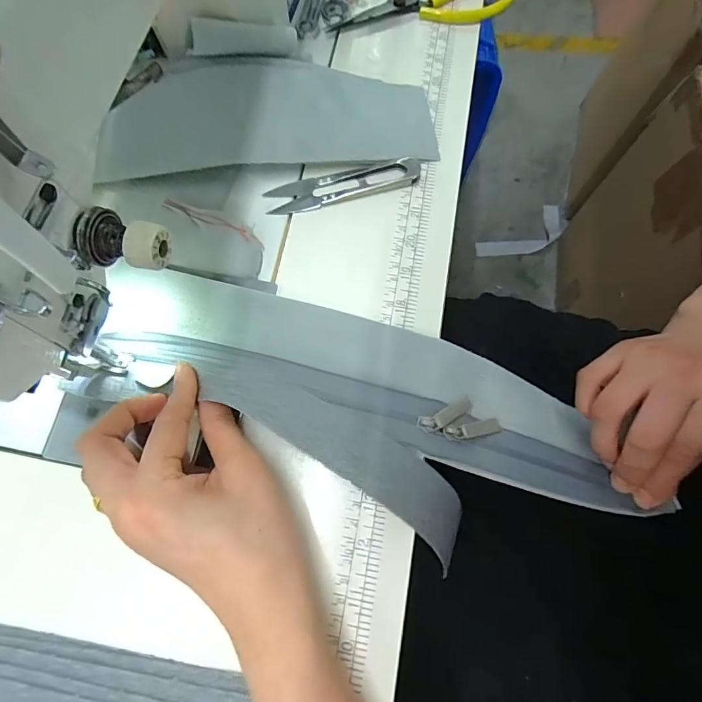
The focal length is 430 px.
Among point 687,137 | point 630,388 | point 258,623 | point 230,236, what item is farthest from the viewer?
point 687,137

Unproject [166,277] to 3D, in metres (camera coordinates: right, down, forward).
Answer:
(-0.126, -0.050, 0.291)

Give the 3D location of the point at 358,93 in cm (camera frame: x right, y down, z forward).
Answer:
(0.5, -20.3, 33.2)

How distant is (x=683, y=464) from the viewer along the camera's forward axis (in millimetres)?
252

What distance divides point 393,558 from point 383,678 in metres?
0.058

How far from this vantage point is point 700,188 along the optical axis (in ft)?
1.958

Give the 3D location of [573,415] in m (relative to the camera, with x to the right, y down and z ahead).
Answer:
(0.162, 0.047, 0.320)

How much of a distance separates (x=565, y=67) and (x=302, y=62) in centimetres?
115.4

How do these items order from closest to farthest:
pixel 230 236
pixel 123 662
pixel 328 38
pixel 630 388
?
pixel 123 662 → pixel 630 388 → pixel 230 236 → pixel 328 38

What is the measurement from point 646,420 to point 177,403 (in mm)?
268

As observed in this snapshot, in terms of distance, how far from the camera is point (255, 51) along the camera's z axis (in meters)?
0.322

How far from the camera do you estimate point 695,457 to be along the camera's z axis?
249 mm

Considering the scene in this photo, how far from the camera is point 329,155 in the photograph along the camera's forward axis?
1.045 ft

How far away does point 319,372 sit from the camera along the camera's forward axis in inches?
10.99

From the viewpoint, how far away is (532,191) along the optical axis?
43.48 inches

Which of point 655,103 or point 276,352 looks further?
point 655,103

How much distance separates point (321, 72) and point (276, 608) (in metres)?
0.361

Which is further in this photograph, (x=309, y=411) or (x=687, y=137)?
(x=687, y=137)

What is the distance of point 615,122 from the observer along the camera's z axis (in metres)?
0.942

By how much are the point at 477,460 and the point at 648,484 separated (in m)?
0.104

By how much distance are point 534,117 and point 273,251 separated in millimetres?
1128

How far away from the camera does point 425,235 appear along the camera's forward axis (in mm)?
315
